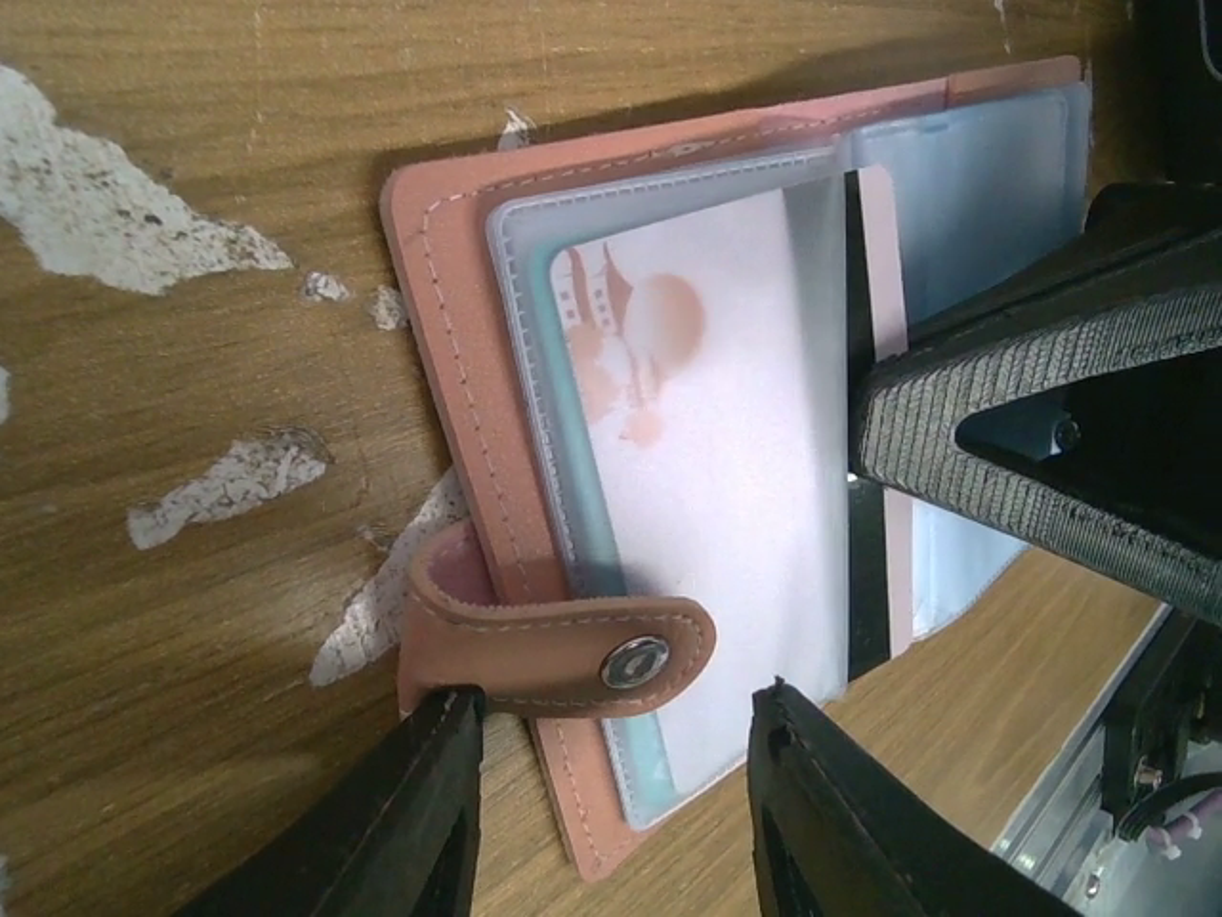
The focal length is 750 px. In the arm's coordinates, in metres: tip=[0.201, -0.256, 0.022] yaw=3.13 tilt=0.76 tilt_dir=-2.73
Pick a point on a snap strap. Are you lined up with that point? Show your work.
Snap strap: pixel (552, 650)
Spot straight below the gripper: (593, 723)
Error right in the image ~ -0.007 m
Error up in the image ~ 0.013 m
Image right, in the arm's axes = (cos(yaw), sin(yaw)) = (cos(3.13), sin(3.13)) = (-1.000, 0.012)
Image up, in the arm's axes = (-sin(yaw), cos(yaw)) = (-0.012, -1.000)
Move = error right * image right + error up * image up = -0.007 * (-1.000, 0.012) + 0.013 * (-0.012, -1.000) = (0.007, -0.013) m
New position = tip + move = (0.201, -0.256) + (0.007, -0.013) = (0.208, -0.269) m
Length of the move = sqrt(0.007**2 + (-0.013)**2) = 0.015 m
Lined up (within 0.02 m)? 0.015 < 0.02, so yes
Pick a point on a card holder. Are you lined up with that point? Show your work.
Card holder: pixel (447, 285)
Spot straight below the gripper: (593, 723)
Error right in the image ~ -0.015 m
Error up in the image ~ 0.056 m
Image right, in the arm's axes = (cos(yaw), sin(yaw)) = (cos(3.13), sin(3.13)) = (-1.000, 0.012)
Image up, in the arm's axes = (-sin(yaw), cos(yaw)) = (-0.012, -1.000)
Move = error right * image right + error up * image up = -0.015 * (-1.000, 0.012) + 0.056 * (-0.012, -1.000) = (0.014, -0.056) m
New position = tip + move = (0.201, -0.256) + (0.014, -0.056) = (0.215, -0.312) m
Length of the move = sqrt(0.014**2 + (-0.056)**2) = 0.058 m
Lined up (within 0.02 m)? 0.058 >= 0.02, so no
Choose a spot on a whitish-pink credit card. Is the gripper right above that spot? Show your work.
Whitish-pink credit card: pixel (736, 499)
Spot straight below the gripper: (593, 723)
Error right in the image ~ 0.026 m
Error up in the image ~ 0.026 m
Image right, in the arm's axes = (cos(yaw), sin(yaw)) = (cos(3.13), sin(3.13)) = (-1.000, 0.012)
Image up, in the arm's axes = (-sin(yaw), cos(yaw)) = (-0.012, -1.000)
Move = error right * image right + error up * image up = 0.026 * (-1.000, 0.012) + 0.026 * (-0.012, -1.000) = (-0.026, -0.026) m
New position = tip + move = (0.201, -0.256) + (-0.026, -0.026) = (0.175, -0.282) m
Length of the move = sqrt((-0.026)**2 + (-0.026)**2) = 0.037 m
Lined up (within 0.02 m)? 0.037 >= 0.02, so no
